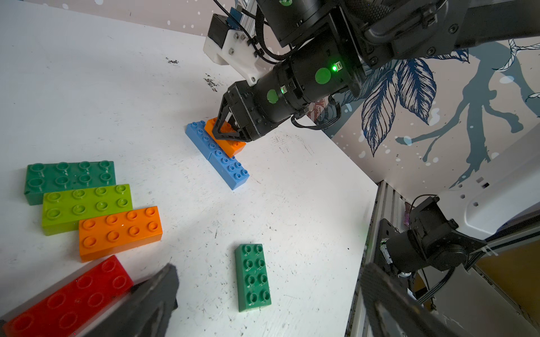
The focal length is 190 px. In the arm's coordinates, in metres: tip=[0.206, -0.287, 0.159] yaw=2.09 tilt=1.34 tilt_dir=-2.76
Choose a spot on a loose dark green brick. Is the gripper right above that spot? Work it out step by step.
Loose dark green brick: at (252, 276)
Where the gripper would land: (195, 326)
Error right in the image ~ 0.047 m
Error up in the image ~ 0.042 m
Image right, in the arm's axes = (cos(yaw), sin(yaw)) = (cos(2.09), sin(2.09)) = (-0.496, 0.868)
Image up, in the arm's axes = (-sin(yaw), cos(yaw)) = (-0.868, -0.496)
Move = error right * image right + error up * image up = 0.047 * (-0.496, 0.868) + 0.042 * (-0.868, -0.496) = (-0.060, 0.020) m
Target = tip + move = (0.206, -0.287) + (-0.060, 0.020) = (0.146, -0.267) m
Distance to move = sqrt((-0.060)**2 + 0.020**2) = 0.063 m
Lined up (within 0.02 m)? 0.063 >= 0.02, so no
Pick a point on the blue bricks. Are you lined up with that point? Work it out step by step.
Blue bricks: at (217, 157)
Where the gripper would land: (195, 326)
Error right in the image ~ -0.026 m, after correcting for the viewing angle (in raw pixels, the point is right of the landing spot)
Error up in the image ~ 0.194 m
Image right, in the arm's axes = (cos(yaw), sin(yaw)) = (cos(2.09), sin(2.09)) = (-0.496, 0.868)
Image up, in the arm's axes = (-sin(yaw), cos(yaw)) = (-0.868, -0.496)
Move = error right * image right + error up * image up = -0.026 * (-0.496, 0.868) + 0.194 * (-0.868, -0.496) = (-0.155, -0.119) m
Target = tip + move = (0.206, -0.287) + (-0.155, -0.119) = (0.051, -0.406) m
Distance to move = sqrt((-0.155)**2 + (-0.119)**2) = 0.195 m
Lined up (within 0.02 m)? 0.195 >= 0.02, so no
